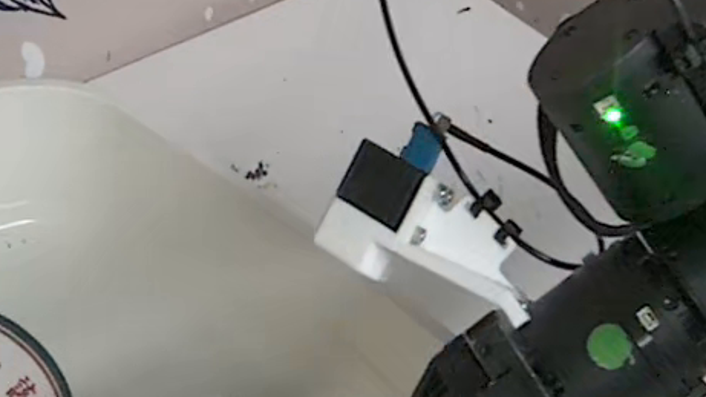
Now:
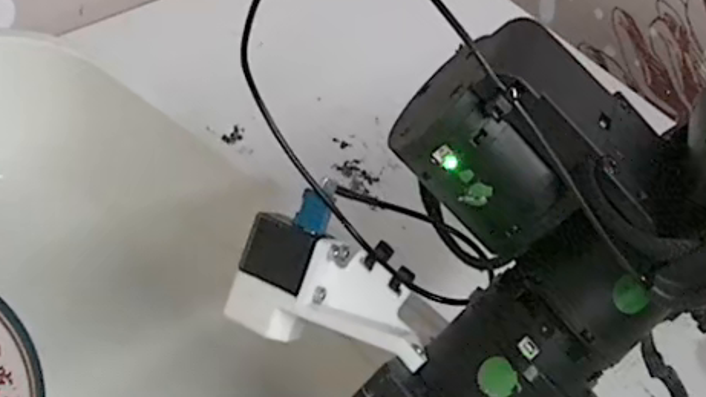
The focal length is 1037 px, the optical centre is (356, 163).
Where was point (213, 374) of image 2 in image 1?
[251, 387]
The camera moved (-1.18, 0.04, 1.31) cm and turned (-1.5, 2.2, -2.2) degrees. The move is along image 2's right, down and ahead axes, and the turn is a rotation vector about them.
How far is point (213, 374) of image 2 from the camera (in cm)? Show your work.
Match in image 1: (251, 387)
Lens distortion: small, but non-square pixels can throw off triangulation
Depth ≈ 55.9 cm
